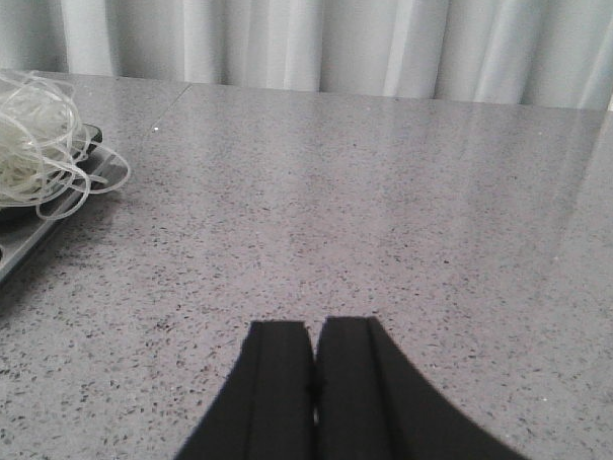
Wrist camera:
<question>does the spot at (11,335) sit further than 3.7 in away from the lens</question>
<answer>yep</answer>
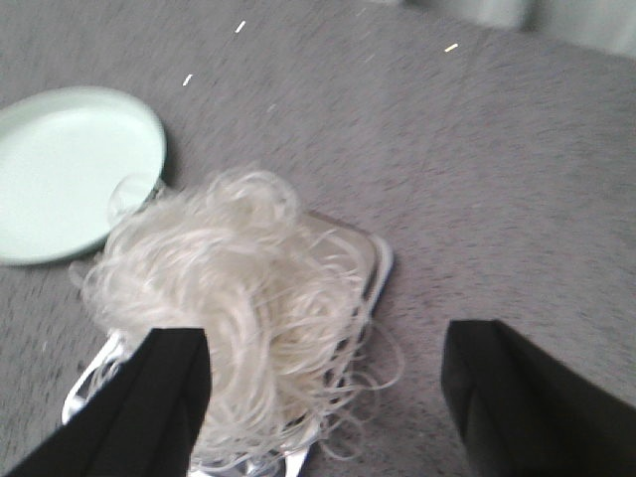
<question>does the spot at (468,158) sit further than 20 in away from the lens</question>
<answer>nope</answer>
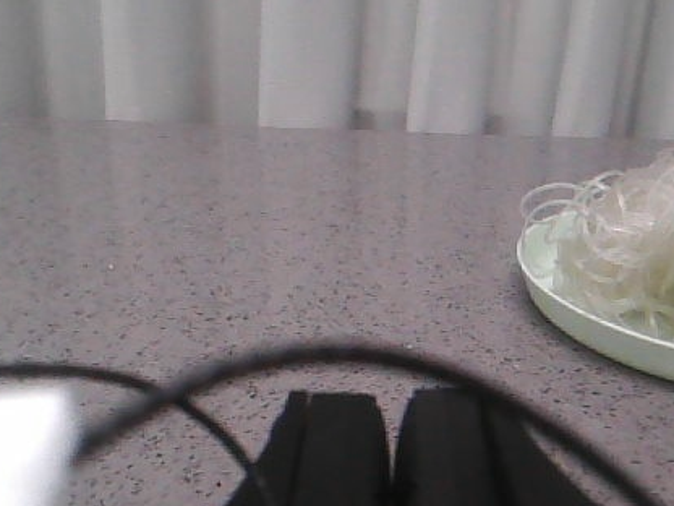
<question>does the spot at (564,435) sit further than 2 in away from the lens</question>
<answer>yep</answer>
